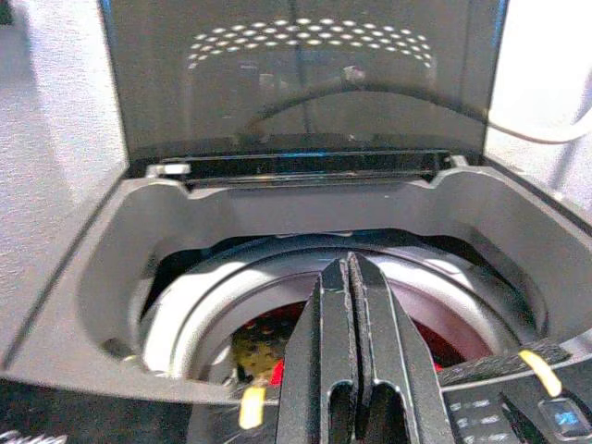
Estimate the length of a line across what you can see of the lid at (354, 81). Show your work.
Actual size ~ 41.9 cm
Edge pixels: (117, 81), (492, 81)
Size in pixels = 492 - 117 = 375 px
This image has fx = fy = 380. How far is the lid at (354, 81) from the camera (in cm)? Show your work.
Distance = focal length * actual size / size in pixels = 380 * 41.9 / 375 = 42.5 cm
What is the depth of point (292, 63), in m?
0.409
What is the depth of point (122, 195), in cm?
37.4
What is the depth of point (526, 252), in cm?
38.3
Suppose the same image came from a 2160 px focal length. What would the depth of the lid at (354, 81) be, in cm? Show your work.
Distance = focal length * actual size / size in pixels = 2160 * 41.9 / 375 = 241.3 cm
